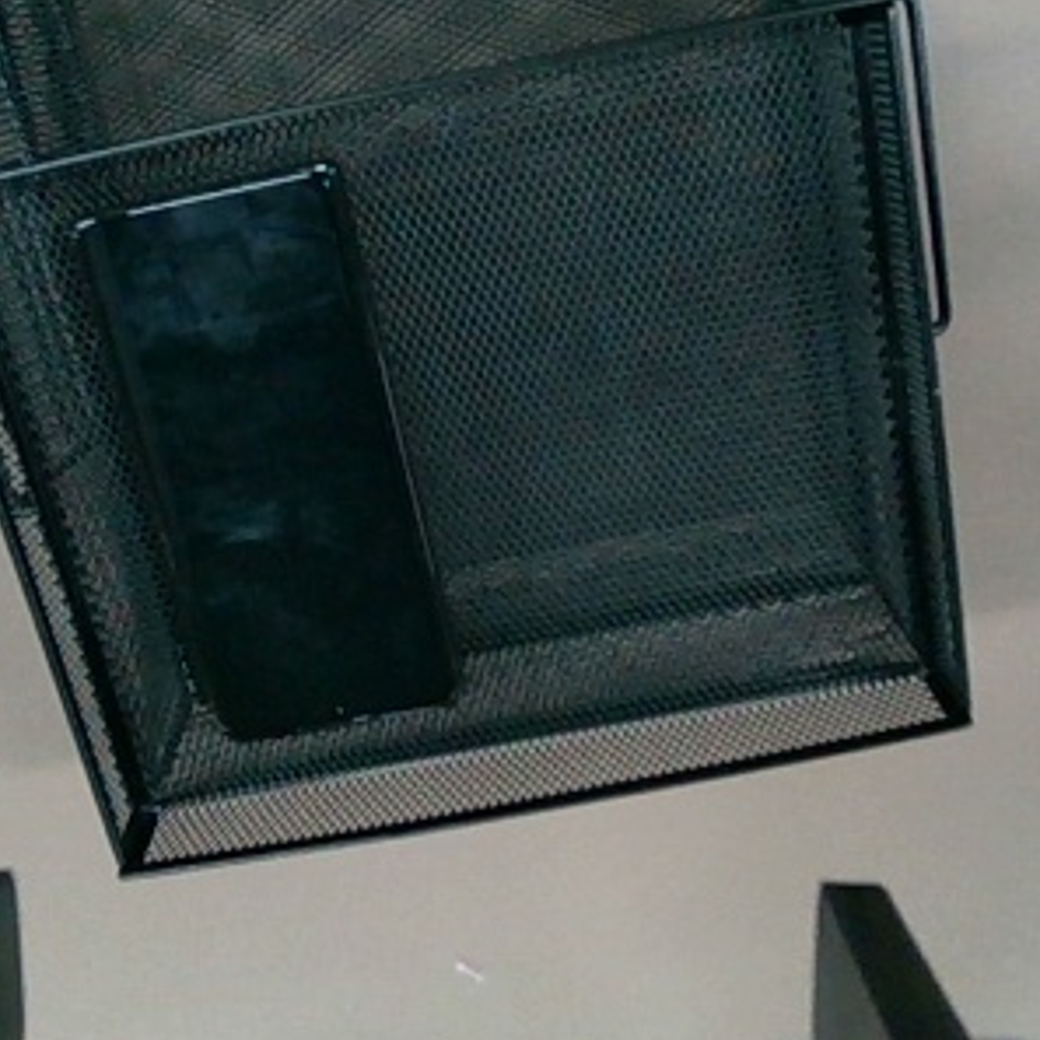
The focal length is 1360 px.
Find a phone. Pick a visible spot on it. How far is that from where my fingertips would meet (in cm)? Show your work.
Where the fingertips would meet: at (431, 915), depth ~ 16.4 cm
Phone: at (236, 309), depth ~ 35.0 cm
Ahead = object depth - fingertip depth = 35.0 - 16.4 = 18.6 cm
Right of the fingertips ~ -6.2 cm
Down from the fingertips ~ -8.9 cm
Straight-line distance = sqrt(ahead**2 + right**2 + down**2) = sqrt(18.6**2 + (-6.2)**2 + (-8.9)**2) = 21.5 cm
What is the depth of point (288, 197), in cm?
34.1
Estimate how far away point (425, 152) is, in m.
0.35
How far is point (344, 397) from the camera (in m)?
0.36
